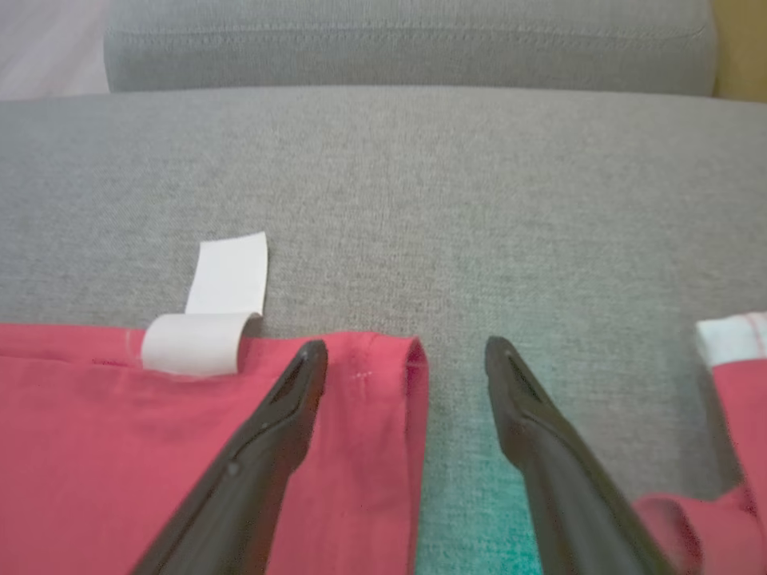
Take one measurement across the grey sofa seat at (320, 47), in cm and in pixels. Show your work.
True size ~ 50.7 cm
Edge pixels: (105, 47), (714, 47)
Size in the image = 714 - 105 = 609 px
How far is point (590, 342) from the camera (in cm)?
12.3
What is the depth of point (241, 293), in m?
0.132
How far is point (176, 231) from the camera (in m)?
0.149
